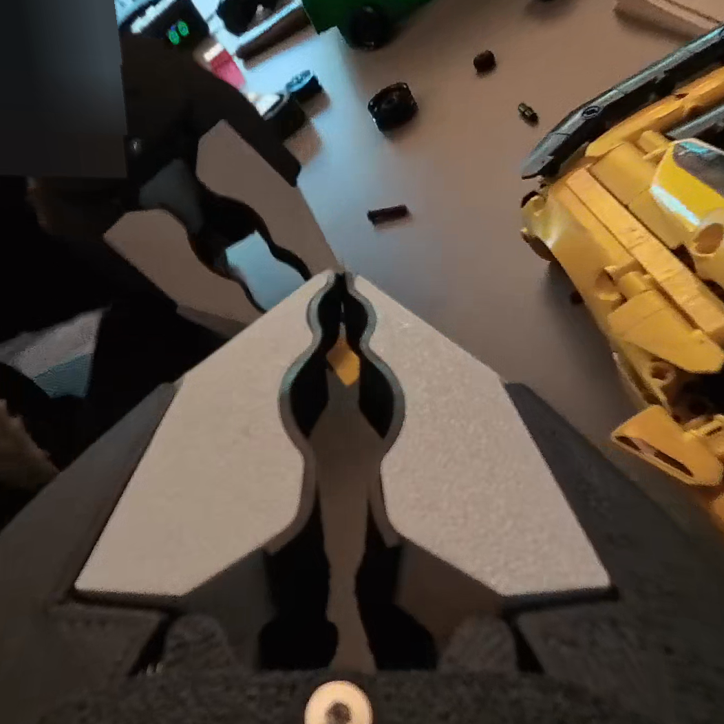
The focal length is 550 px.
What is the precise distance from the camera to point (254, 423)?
8.8 centimetres

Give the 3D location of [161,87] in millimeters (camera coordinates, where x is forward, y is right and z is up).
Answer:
(211, -79, 109)

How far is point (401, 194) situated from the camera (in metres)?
0.319

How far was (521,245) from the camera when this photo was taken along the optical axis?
25.1cm

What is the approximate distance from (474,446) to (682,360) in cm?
8.2

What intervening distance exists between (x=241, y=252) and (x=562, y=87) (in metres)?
0.217

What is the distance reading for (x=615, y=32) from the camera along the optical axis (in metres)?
0.309

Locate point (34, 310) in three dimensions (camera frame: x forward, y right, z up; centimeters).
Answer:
(32.5, -19.6, 3.1)

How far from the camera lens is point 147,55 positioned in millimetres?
212

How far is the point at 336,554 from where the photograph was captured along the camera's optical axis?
0.681 feet

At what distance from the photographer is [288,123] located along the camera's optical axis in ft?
1.412

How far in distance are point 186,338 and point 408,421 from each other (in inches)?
9.51

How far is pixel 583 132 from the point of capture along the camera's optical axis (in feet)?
0.636

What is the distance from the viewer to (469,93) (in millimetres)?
344

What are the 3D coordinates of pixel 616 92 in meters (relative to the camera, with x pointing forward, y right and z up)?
(0.195, 0.090, 0.096)
